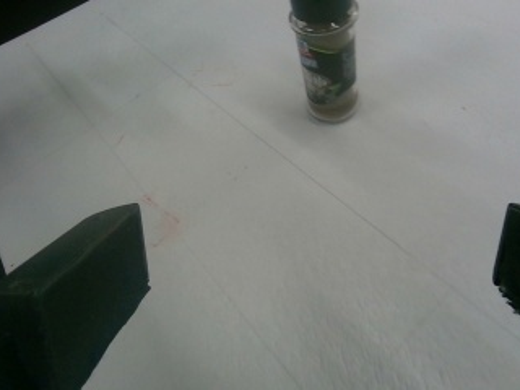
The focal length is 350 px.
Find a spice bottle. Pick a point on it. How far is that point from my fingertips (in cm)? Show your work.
Where the fingertips would meet: pixel (314, 215), depth ≈ 11.2 cm
Spice bottle: pixel (322, 18), depth ≈ 20.2 cm
Forward = object depth − fingertip depth = 20.2 − 11.2 = 9.0 cm
Right of the fingertips ≈ 1.2 cm
Down from the fingertips ≈ -10.8 cm
Total distance = √(forward² + right² + down²) = √(9.0² + 1.2² + (-10.8)²) = 14.1 cm
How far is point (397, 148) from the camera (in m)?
0.25
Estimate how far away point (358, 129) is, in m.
0.26
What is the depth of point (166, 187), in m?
0.26
